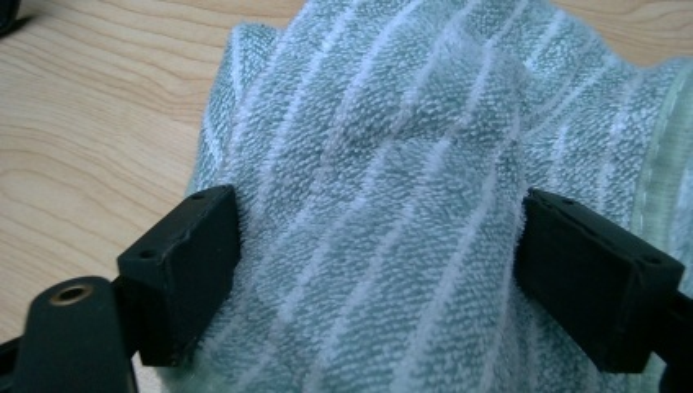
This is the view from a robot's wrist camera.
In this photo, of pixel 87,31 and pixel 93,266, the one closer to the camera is pixel 93,266.
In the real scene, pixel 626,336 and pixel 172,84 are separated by 6.3 in, point to point.
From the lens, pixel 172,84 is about 5.6 in away.
